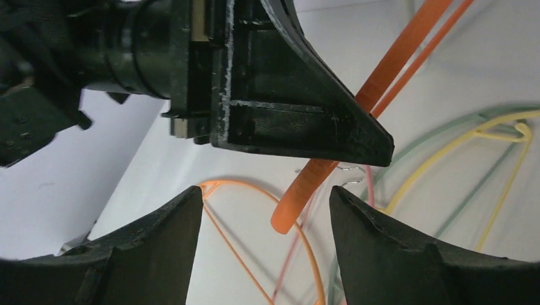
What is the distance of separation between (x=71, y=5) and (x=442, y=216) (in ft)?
1.45

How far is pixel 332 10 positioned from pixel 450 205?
50.2cm

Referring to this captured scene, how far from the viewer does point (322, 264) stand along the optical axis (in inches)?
17.33

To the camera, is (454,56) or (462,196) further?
(454,56)

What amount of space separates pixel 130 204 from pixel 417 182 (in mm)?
617

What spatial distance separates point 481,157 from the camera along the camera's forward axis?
405mm

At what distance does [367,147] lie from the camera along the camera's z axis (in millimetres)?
140

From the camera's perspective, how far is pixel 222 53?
0.14 meters

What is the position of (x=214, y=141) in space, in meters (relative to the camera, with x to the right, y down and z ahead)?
(-0.027, -0.005, 0.149)

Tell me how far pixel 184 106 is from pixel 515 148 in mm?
441

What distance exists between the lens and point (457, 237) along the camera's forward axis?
377mm

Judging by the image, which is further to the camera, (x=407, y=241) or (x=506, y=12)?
(x=506, y=12)

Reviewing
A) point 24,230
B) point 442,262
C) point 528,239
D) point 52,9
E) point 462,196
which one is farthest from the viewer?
point 24,230

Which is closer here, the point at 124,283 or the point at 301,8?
the point at 124,283

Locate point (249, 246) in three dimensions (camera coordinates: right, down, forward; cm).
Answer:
(-3.5, 16.0, 51.1)

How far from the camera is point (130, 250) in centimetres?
7.2

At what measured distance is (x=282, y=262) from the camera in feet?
1.54

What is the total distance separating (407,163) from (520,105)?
16.5 centimetres

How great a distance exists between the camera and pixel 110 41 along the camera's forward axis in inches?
6.37

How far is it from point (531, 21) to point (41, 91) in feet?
2.05

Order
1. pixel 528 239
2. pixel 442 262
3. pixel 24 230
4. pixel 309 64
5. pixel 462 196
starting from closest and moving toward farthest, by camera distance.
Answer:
pixel 442 262, pixel 309 64, pixel 528 239, pixel 462 196, pixel 24 230

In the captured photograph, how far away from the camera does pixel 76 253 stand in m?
0.07

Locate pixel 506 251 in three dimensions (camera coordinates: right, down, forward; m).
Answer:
(0.277, 0.116, 0.348)
